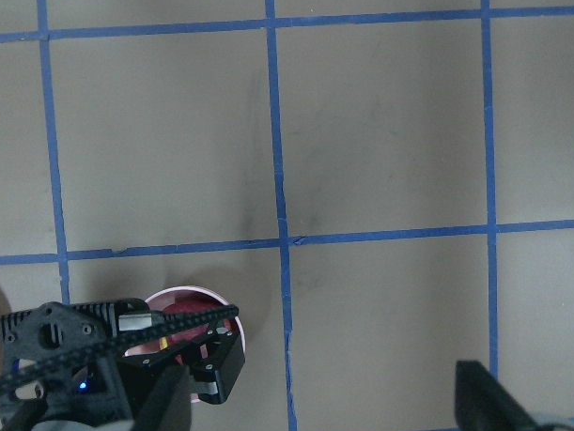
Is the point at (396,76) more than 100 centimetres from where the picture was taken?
No
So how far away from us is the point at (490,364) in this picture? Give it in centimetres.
50.7 centimetres
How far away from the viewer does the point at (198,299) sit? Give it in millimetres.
472 millimetres
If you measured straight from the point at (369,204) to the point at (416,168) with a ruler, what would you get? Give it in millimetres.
66 millimetres
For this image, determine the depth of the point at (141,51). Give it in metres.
0.469 metres
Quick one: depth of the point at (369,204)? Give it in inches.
19.3 inches
